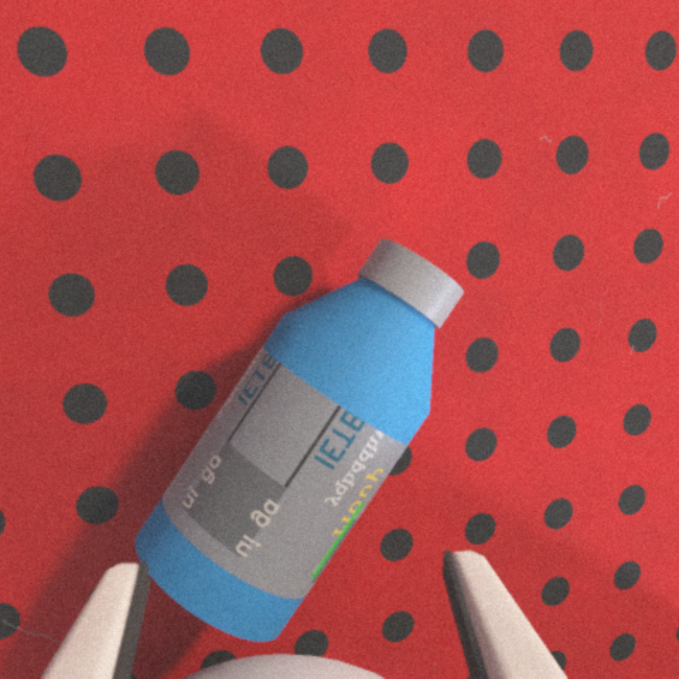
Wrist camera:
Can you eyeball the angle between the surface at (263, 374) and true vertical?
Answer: 16°
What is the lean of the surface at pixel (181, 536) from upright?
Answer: 36°
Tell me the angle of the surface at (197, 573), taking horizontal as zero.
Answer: 33°
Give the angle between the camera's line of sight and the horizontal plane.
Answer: 68°
